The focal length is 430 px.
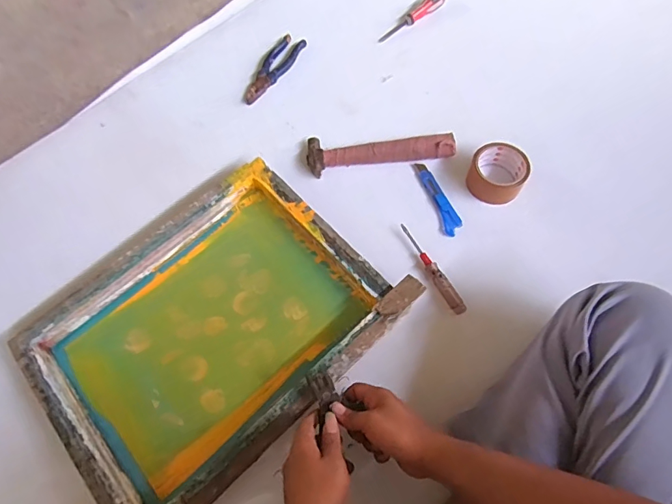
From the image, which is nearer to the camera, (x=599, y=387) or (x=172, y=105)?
(x=599, y=387)

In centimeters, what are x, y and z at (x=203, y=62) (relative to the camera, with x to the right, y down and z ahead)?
(-25.9, -37.2, 85.0)

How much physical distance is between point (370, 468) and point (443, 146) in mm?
516

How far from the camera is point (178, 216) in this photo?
2.265 ft

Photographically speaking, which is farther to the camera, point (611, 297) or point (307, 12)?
point (307, 12)

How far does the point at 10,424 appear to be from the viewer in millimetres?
626

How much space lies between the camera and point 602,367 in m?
0.443

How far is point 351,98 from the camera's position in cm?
84.9

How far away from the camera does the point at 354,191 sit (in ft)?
2.474

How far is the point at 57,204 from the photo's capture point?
0.774 m

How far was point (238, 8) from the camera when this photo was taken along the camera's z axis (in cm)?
94.8

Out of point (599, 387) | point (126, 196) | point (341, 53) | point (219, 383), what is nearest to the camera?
point (599, 387)

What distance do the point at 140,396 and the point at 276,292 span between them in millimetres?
238

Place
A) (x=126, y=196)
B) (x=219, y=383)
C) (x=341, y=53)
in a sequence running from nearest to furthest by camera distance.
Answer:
(x=219, y=383) → (x=126, y=196) → (x=341, y=53)

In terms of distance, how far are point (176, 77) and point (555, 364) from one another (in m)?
0.801

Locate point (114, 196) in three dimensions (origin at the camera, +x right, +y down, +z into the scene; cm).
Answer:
(-39.8, -9.9, 78.3)

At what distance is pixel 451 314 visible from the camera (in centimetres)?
64.5

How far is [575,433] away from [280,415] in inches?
13.54

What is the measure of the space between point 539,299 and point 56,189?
0.846 meters

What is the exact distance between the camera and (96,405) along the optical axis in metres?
0.611

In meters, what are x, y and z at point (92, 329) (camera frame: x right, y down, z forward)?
(-0.362, 0.115, 0.648)

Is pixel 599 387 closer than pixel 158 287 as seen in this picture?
Yes

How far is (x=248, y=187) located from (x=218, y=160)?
5.32 inches
